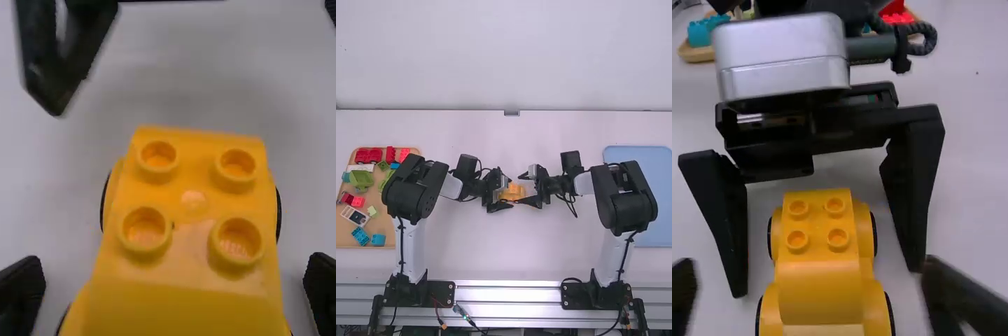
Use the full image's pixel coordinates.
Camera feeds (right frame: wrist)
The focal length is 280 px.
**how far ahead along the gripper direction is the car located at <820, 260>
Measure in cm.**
0.9 cm

